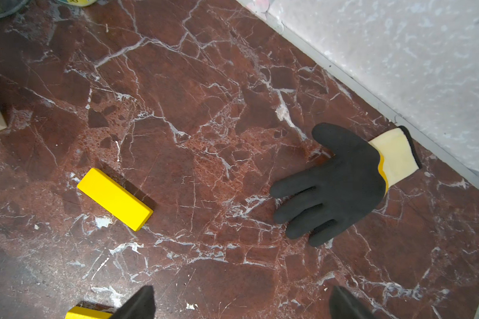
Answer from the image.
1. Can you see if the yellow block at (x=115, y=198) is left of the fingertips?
yes
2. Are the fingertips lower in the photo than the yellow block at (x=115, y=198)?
Yes.
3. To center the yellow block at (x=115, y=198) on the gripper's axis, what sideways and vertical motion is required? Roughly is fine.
You'd move 6 in to the left and 2 in down.
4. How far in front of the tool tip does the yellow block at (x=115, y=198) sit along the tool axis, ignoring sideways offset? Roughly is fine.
6 in more.
